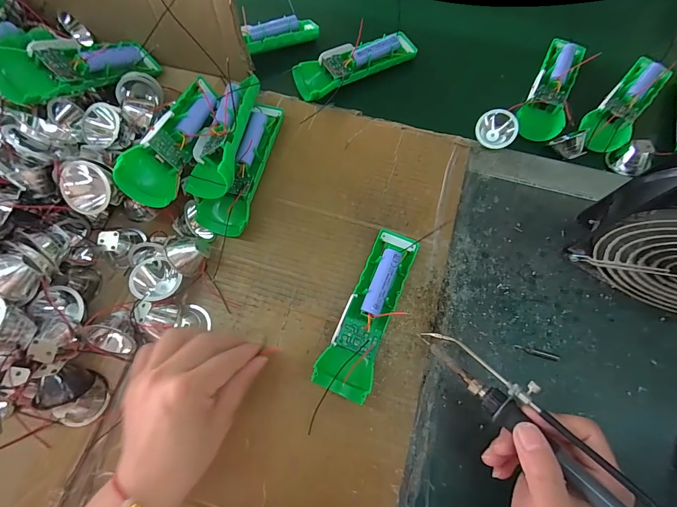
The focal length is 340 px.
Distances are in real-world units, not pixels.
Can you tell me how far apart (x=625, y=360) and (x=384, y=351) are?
222mm

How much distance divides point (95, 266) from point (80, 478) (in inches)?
7.25

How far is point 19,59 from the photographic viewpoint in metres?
0.299

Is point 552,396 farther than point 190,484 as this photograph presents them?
Yes

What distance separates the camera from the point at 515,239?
354mm

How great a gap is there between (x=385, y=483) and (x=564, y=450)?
0.142 meters

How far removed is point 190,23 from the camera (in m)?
0.347

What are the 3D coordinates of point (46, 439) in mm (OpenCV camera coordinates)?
(-243, 155, 281)

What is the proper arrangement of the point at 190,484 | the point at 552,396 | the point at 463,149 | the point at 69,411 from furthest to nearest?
the point at 463,149
the point at 552,396
the point at 69,411
the point at 190,484

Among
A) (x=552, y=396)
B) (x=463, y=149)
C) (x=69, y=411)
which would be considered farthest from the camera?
(x=463, y=149)

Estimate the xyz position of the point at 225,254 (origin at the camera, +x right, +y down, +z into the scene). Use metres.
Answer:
(-0.116, 0.000, 0.345)

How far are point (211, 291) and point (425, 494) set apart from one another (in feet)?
0.876

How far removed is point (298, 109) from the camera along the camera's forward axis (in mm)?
404

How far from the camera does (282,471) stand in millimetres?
294

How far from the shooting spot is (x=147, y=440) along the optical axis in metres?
0.215

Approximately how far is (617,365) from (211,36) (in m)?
0.515

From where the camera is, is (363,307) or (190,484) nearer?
(190,484)

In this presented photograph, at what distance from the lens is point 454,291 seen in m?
0.343

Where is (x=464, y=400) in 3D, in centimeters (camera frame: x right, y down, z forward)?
(11.6, 13.5, 31.2)

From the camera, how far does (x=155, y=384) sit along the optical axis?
8.84 inches

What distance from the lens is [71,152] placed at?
0.967 ft

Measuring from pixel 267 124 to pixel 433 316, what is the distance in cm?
27.3
